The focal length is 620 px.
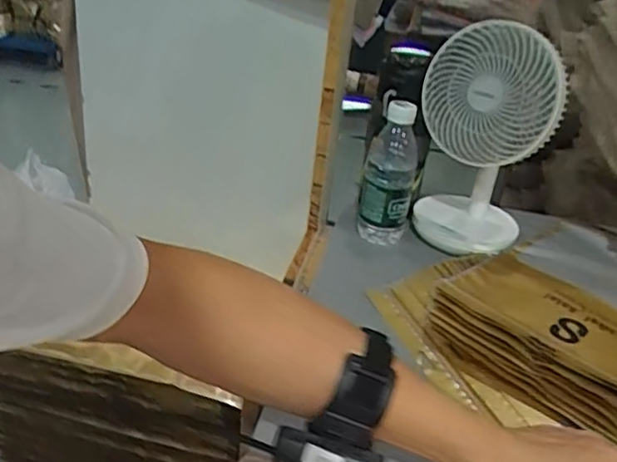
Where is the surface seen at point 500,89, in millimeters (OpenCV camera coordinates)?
(208, -154, 671)

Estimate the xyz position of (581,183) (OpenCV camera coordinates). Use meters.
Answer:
(0.421, -0.074, 0.954)

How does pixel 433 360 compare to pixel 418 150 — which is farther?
pixel 418 150

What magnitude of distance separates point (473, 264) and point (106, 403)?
0.467m

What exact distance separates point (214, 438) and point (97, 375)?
0.157 metres

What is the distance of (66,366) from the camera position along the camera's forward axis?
0.733m

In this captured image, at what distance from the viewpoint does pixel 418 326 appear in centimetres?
63.0

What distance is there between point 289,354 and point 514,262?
42.9cm

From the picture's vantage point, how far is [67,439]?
0.776 metres

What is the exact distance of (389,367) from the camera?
15.42 inches

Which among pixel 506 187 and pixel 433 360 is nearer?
pixel 433 360

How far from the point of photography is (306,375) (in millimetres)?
389

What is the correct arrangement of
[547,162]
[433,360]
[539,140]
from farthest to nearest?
[547,162] → [539,140] → [433,360]

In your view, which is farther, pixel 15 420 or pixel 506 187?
pixel 506 187

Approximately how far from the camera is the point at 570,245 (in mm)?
757

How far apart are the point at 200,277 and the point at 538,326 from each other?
0.371 meters

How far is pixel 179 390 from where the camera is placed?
0.707 m

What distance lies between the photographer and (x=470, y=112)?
703mm

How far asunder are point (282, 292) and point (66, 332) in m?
0.130

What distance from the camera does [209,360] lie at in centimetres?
39.0

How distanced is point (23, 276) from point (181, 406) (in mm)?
455

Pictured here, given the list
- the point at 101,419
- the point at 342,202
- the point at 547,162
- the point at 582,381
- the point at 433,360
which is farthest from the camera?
the point at 547,162

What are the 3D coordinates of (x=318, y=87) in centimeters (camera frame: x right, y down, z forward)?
(1.2, -16.6, 71.5)
